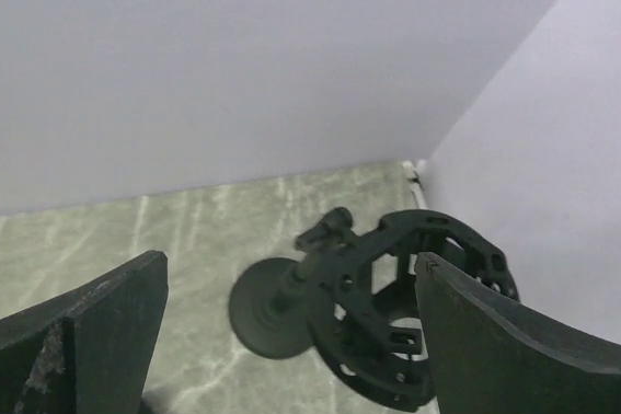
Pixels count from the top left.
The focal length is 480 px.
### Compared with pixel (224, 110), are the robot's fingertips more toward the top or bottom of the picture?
Bottom.

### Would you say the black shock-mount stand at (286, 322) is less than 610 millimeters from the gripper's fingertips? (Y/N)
Y.

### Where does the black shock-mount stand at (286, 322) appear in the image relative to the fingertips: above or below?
Below.

